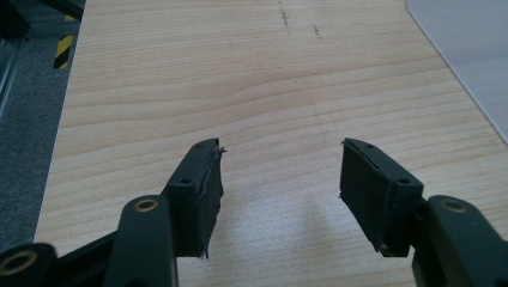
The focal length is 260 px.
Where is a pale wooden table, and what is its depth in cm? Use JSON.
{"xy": [252, 78], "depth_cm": 16.7}
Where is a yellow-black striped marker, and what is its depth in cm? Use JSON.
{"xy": [64, 50], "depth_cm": 89.6}
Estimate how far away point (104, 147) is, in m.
0.141
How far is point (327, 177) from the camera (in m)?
0.134
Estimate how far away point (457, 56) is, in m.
0.179
